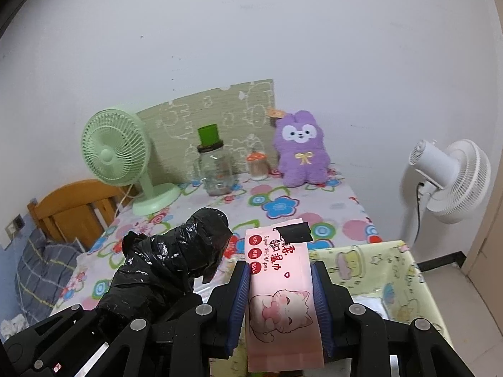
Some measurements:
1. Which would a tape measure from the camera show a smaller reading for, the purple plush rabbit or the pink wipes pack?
the pink wipes pack
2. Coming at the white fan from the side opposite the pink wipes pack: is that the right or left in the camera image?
right
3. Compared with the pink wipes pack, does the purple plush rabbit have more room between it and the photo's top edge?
no
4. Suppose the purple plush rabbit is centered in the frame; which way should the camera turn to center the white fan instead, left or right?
right
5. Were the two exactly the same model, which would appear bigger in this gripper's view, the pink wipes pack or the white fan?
the pink wipes pack
